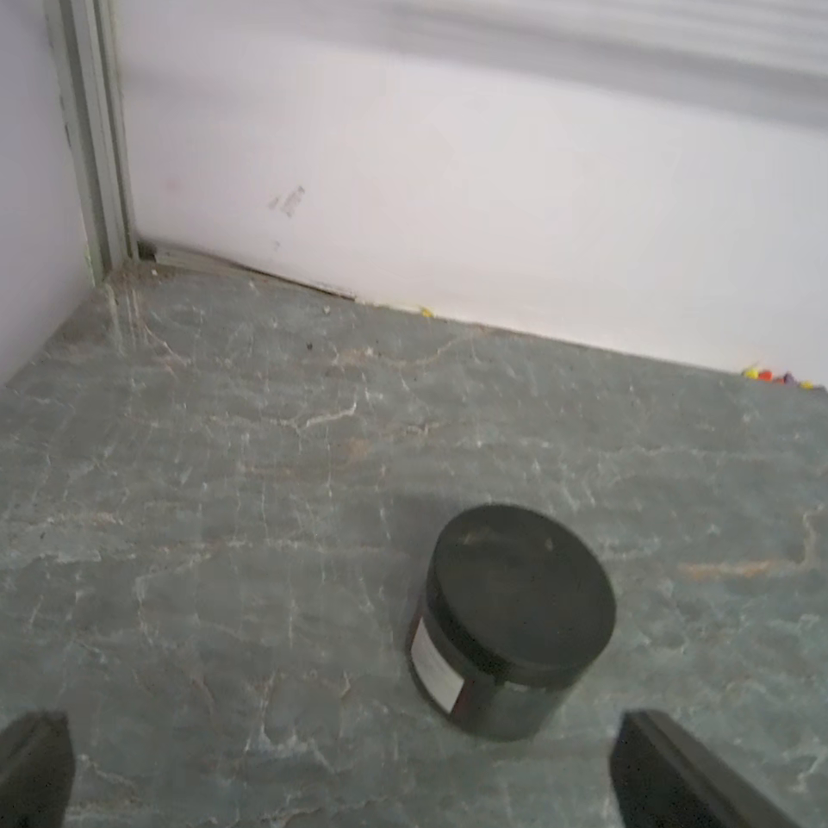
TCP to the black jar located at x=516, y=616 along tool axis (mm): 93
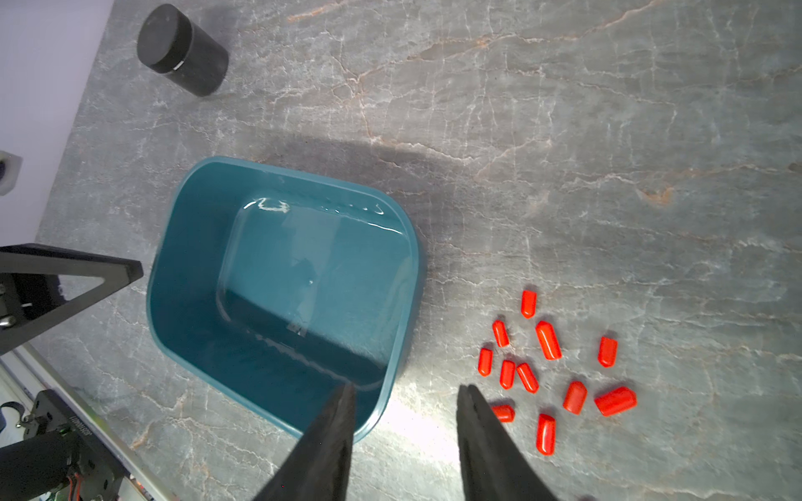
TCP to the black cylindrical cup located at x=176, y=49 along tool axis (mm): 283
